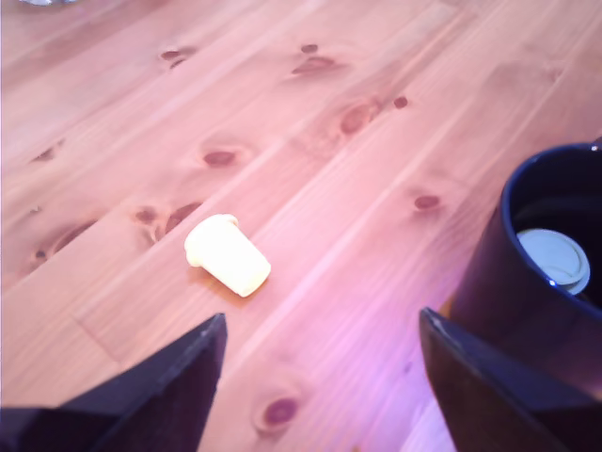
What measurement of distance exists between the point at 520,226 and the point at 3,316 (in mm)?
290

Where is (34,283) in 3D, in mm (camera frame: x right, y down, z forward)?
(-166, 33, 263)

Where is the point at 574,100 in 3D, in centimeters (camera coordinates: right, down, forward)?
(20.6, -9.9, 32.5)

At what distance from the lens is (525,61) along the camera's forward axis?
0.355 m

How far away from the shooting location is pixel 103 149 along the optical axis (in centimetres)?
32.8

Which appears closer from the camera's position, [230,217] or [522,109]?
[230,217]

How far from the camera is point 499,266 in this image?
16.1 cm

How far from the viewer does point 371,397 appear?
0.696 ft

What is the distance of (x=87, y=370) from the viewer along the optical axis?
0.754 feet

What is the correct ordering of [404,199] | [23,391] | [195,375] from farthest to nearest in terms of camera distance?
1. [404,199]
2. [23,391]
3. [195,375]

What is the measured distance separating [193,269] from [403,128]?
0.606 ft

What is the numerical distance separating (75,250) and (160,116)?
131 millimetres

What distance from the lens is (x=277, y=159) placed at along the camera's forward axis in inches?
12.24

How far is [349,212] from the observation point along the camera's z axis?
0.279 metres

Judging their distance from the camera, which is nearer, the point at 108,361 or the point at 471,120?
the point at 108,361

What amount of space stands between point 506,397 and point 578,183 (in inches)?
5.57

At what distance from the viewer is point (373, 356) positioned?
0.224 metres

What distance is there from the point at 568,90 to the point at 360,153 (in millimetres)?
174

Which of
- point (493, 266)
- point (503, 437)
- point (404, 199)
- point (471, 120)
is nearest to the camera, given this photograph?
point (503, 437)

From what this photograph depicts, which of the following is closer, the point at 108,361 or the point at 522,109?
the point at 108,361

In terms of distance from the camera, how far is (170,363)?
0.095m

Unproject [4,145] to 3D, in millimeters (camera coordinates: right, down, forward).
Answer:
(-237, -67, 337)
